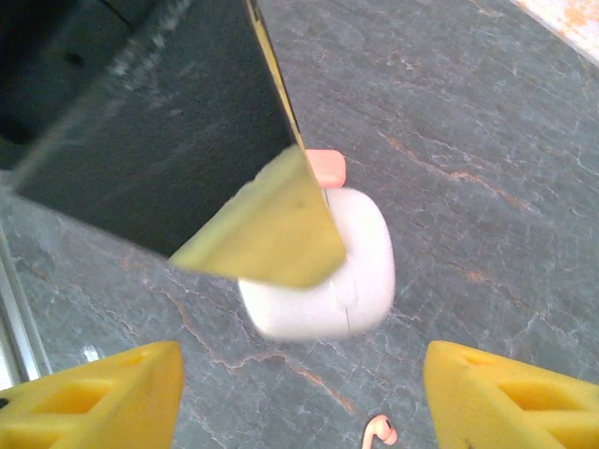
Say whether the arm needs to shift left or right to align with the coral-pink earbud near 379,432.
right
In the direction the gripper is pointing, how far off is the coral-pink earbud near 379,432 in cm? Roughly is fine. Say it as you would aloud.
eleven centimetres
